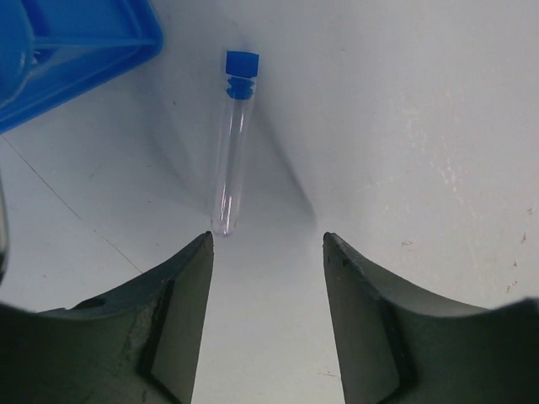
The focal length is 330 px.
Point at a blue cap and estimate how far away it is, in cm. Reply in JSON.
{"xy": [242, 63], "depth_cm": 12.8}
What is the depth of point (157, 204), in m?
0.164
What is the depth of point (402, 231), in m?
0.163
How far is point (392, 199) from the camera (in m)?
0.156
